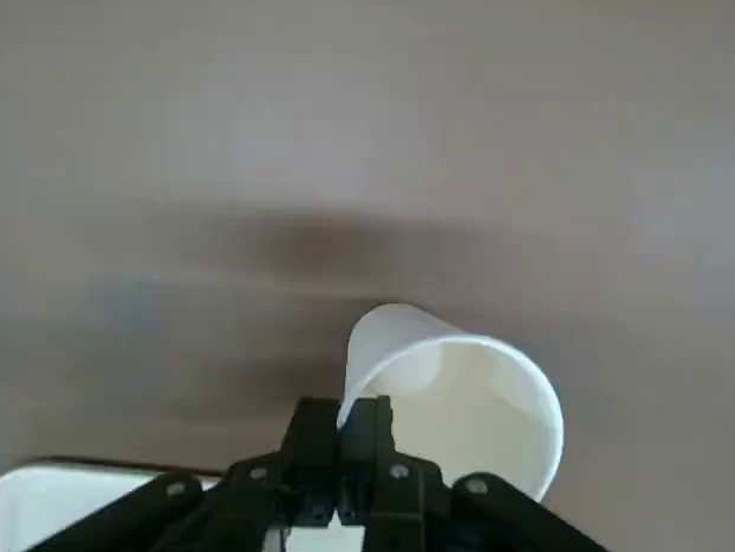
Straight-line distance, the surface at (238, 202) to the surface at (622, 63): 21 centimetres.
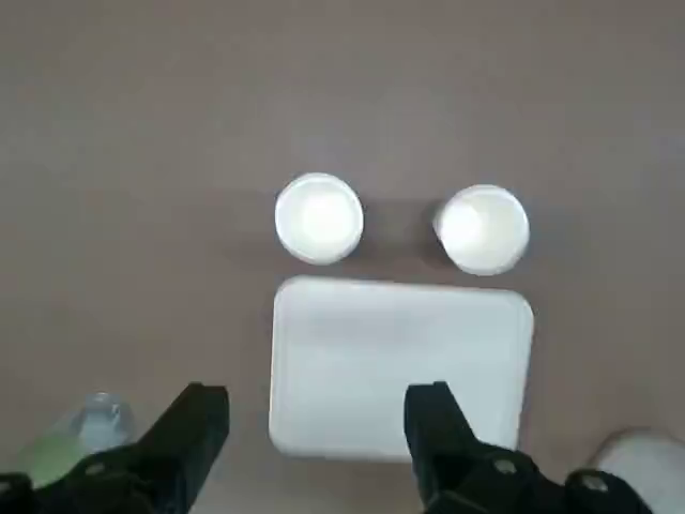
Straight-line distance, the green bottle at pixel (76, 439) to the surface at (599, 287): 62 centimetres.
